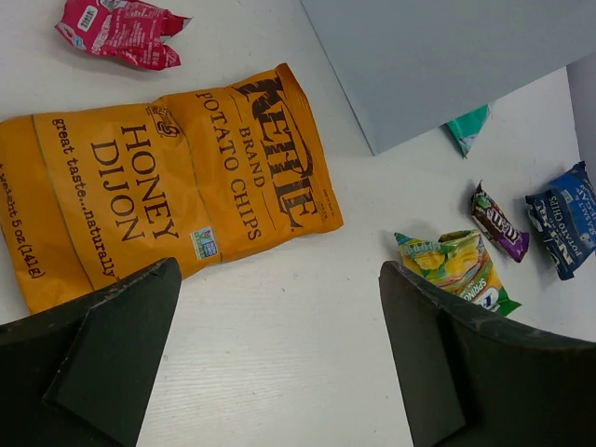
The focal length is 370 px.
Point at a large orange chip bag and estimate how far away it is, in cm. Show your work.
Pixel: (203, 177)
Endpoints: (143, 105), (184, 276)
Apparent span = sqrt((184 - 143)^2 + (276 - 105)^2) = 176 px
Real span: about 14.0 cm
Depth = focal length * real span / apparent span = 370 * 14.0 / 176 = 29.4 cm
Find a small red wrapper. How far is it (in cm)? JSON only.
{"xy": [128, 30], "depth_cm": 30.0}
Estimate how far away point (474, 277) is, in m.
0.433
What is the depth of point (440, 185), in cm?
50.2
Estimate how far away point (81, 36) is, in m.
0.290
